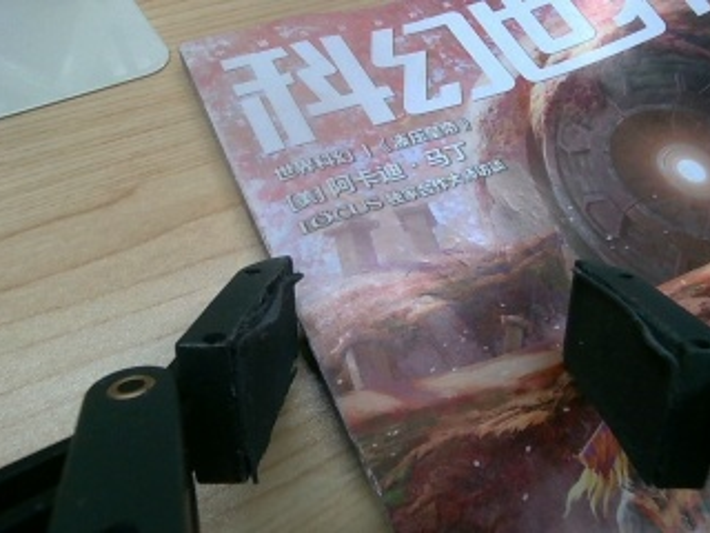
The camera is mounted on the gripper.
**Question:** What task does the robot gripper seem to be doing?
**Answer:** Reaching to grasp a magazine

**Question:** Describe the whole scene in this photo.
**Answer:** Two black gripper fingers reach in from the lower left and the right, over a magazine with large white Chinese characters and a reddish illustrated cover. The magazine lies on a light wood-grain surface. Part of a pale, flat object with a rounded corner shows at the top left.

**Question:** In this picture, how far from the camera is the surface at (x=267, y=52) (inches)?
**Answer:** 6.0 inches

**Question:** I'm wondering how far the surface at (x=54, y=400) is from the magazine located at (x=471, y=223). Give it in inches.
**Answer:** 4.0 inches

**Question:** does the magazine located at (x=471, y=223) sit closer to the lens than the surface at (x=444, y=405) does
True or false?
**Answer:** false

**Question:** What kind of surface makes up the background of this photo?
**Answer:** It is a light brown tabletop with a wood grain.

